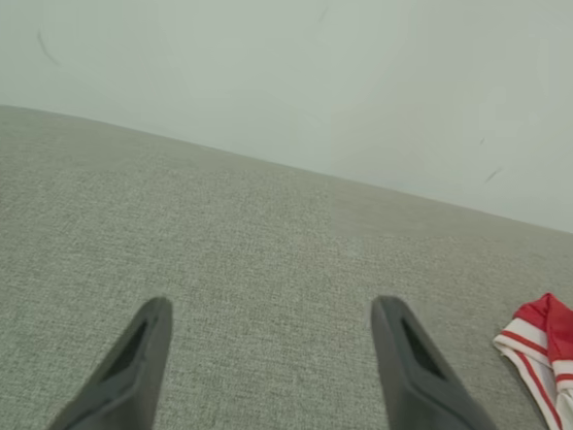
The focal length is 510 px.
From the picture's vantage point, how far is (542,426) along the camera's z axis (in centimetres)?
22.1

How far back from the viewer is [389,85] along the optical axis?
1.996 ft

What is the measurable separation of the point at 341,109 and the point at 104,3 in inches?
11.49

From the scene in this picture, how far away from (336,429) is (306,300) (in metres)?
0.080

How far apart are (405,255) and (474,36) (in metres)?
0.362

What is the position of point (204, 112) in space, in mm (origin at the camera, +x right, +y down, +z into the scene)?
(-100, -122, 623)

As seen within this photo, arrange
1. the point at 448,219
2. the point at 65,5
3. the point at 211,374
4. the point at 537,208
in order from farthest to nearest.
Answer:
the point at 537,208, the point at 65,5, the point at 448,219, the point at 211,374

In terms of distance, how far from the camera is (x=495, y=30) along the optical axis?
1.918 feet

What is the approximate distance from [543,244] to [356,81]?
0.955 feet

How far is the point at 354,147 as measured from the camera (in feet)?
2.083

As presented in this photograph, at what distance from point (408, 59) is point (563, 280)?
1.090 ft

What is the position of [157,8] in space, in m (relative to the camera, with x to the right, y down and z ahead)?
(-0.144, -0.227, 0.583)

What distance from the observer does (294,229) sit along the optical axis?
331 millimetres

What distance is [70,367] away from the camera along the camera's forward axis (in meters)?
0.192

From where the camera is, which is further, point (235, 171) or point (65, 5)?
point (65, 5)

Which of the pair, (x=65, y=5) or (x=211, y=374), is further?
(x=65, y=5)

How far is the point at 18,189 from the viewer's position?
30.4 centimetres

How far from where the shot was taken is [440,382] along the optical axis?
0.255 feet

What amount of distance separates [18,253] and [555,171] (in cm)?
61.7

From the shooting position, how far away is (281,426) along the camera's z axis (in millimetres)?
191

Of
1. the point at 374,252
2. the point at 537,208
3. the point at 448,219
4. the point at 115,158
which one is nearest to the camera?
the point at 374,252

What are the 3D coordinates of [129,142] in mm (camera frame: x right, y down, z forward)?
(-131, -60, 422)
